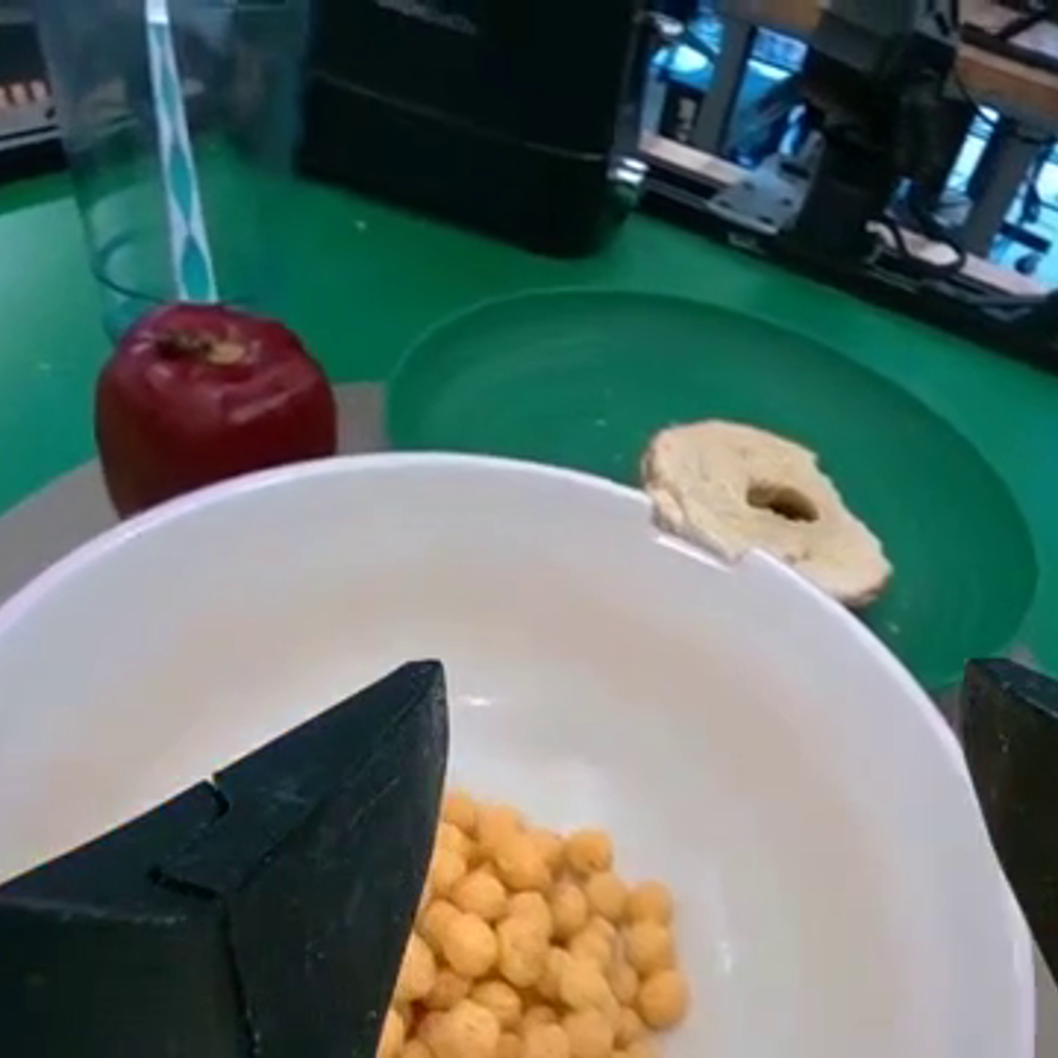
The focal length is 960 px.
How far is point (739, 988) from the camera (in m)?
0.22
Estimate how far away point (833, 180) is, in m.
0.62
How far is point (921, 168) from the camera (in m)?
0.59
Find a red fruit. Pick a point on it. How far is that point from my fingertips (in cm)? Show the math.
Where the fingertips would meet: pixel (708, 705), depth: about 11.0 cm
Red fruit: pixel (216, 407), depth: about 25.1 cm
Ahead = object depth - fingertip depth = 25.1 - 11.0 = 14.1 cm
Right of the fingertips: about -11.7 cm
Down from the fingertips: about -5.4 cm
Distance = sqrt(ahead^2 + right^2 + down^2) = sqrt(14.1^2 + (-11.7)^2 + (-5.4)^2) = 19.1 cm
